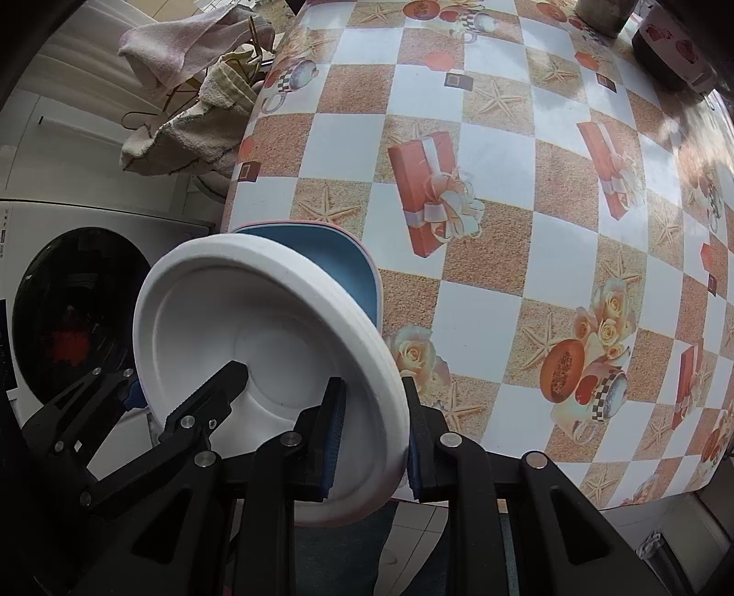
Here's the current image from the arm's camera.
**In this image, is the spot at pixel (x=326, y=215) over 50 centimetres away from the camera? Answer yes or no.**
No.

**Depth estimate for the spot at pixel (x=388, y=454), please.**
Relative to the camera, the spot at pixel (x=388, y=454) sits at a depth of 8.4 centimetres.

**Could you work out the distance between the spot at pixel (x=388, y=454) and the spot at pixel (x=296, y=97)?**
The direct distance between the spot at pixel (x=388, y=454) and the spot at pixel (x=296, y=97) works out to 28.4 centimetres.

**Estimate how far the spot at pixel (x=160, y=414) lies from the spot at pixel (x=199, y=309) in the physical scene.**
The segment joining the spot at pixel (x=199, y=309) and the spot at pixel (x=160, y=414) has a length of 6.2 centimetres.

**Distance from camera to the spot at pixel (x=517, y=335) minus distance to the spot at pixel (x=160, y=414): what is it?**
The extra depth of the spot at pixel (x=517, y=335) over the spot at pixel (x=160, y=414) is 7.7 centimetres.

